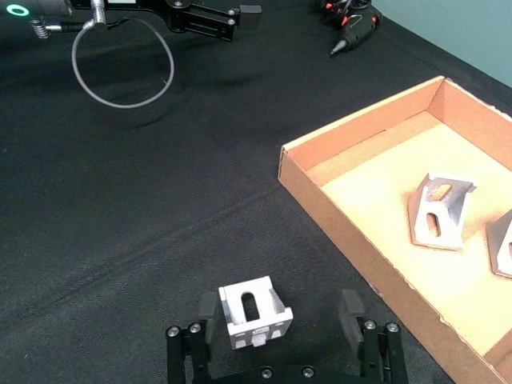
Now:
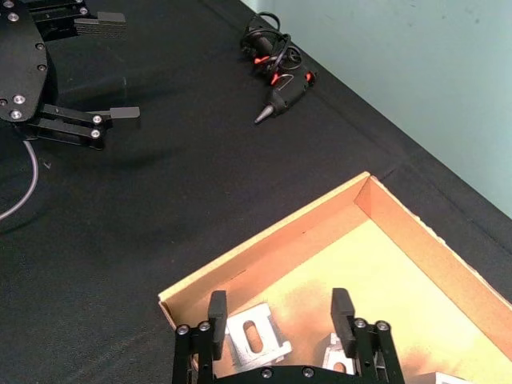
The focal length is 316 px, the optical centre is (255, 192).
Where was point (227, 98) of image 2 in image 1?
[303, 39]
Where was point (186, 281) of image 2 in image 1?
[303, 139]
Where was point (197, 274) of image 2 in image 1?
[310, 135]
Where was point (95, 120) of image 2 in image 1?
[230, 13]
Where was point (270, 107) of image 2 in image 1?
[344, 41]
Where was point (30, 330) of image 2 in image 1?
[175, 185]
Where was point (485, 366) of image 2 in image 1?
out of view
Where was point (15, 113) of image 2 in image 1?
[177, 2]
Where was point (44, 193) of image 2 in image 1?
[167, 101]
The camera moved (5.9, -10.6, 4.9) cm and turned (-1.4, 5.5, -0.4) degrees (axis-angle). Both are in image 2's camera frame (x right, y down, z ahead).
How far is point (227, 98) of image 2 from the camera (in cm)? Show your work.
Same point in image 1: (303, 39)
Lens distortion: small
With the camera's turn undone = (303, 39) rotated by (1.4, -5.5, 0.4) degrees = (274, 31)
Shift in y = 31 − 98 = -67 px
Pixels from centre = 31 − 192 = -161 px
Depth = (focal length × move down − pixels from centre × move ahead) ÷ shift = (316 × (-10.6) − (-161) × 4.9) ÷ (-67) = (-3349.6 − (-788.9)) ÷ (-67) = -2560.7 ÷ (-67) = 38.2 cm
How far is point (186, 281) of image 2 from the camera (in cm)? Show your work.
Same point in image 1: (303, 139)
Lens distortion: small
With the camera's turn undone = (303, 139) rotated by (1.4, -5.5, 0.4) degrees = (273, 132)
Shift in y = 132 − 281 = -149 px
Pixels from centre = 132 − 192 = -60 px
Depth = (focal length × move down − pixels from centre × move ahead) ÷ shift = (316 × (-10.6) − (-60) × 4.9) ÷ (-149) = (-3349.6 − (-294)) ÷ (-149) = -3055.6 ÷ (-149) = 20.5 cm
